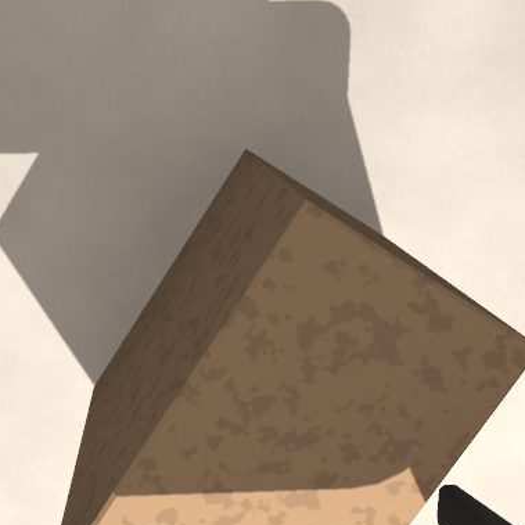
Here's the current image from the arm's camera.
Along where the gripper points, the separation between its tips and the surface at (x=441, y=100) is 75mm.
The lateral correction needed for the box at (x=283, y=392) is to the right.
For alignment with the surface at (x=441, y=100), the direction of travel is right.
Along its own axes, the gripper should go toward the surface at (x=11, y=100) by 49mm left and 78mm up.
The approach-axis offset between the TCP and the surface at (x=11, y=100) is 71mm.
